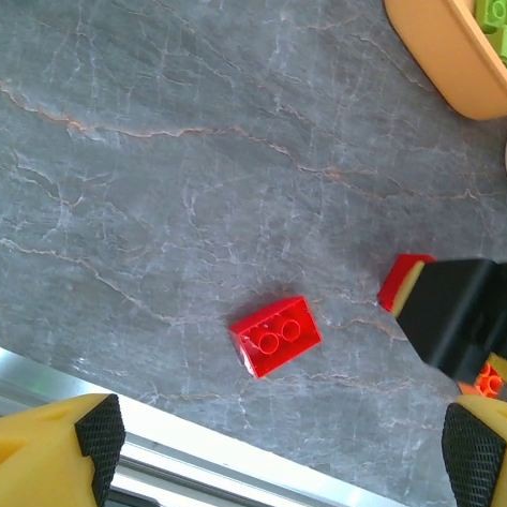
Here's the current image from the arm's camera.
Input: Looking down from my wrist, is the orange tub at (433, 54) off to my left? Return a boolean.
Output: False
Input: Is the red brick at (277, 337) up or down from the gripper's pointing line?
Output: It's down.
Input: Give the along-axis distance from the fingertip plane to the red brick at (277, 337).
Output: About 13.9 cm, forward only.
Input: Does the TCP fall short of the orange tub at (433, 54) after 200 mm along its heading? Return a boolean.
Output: True
